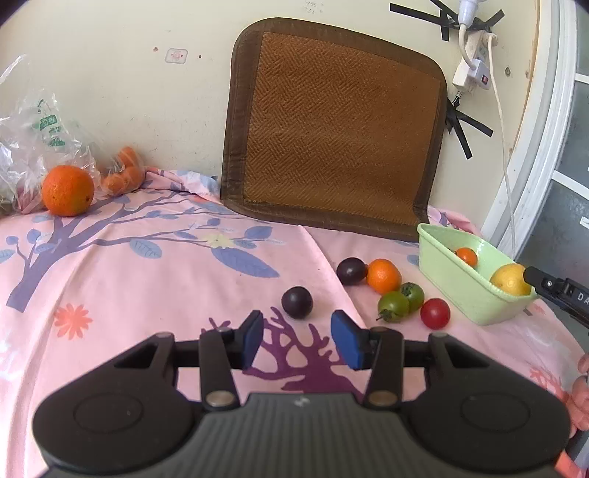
Input: What's farther from the viewpoint: the brown woven mat or the green basket?
Output: the brown woven mat
Input: the dark plum broader than 2in
(Y/N)
Output: N
Input: I need to know which is nearer the camera, the dark plum or the red tomato.
Output: the red tomato
Input: Please report the distance between the lens and the mandarin. I need it in inches.
Output: 9.9in
Input: How long would a straight line from the mandarin at (383, 276) to the dark plum at (351, 271) be (inches)?
Output: 1.2in
